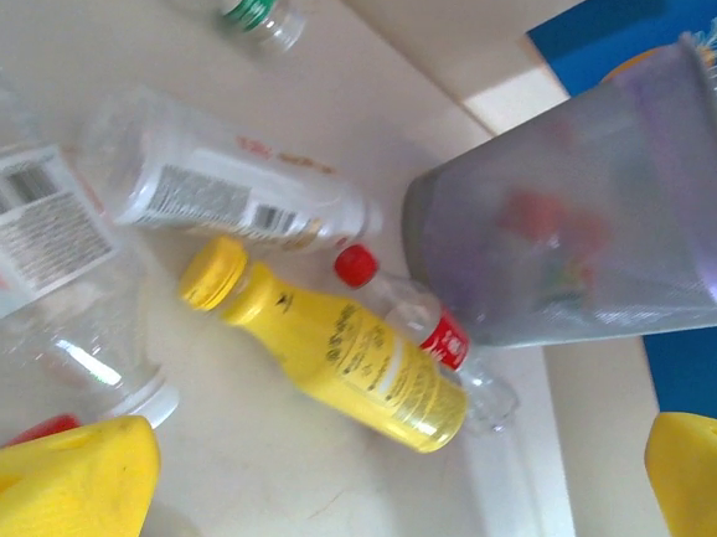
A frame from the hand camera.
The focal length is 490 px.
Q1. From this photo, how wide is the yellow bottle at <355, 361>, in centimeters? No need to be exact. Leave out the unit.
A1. 6

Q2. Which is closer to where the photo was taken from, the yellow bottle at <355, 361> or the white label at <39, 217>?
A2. white label

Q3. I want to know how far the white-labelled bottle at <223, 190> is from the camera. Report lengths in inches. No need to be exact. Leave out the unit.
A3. 10

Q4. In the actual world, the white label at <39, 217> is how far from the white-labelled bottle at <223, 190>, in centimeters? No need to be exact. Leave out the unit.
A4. 9

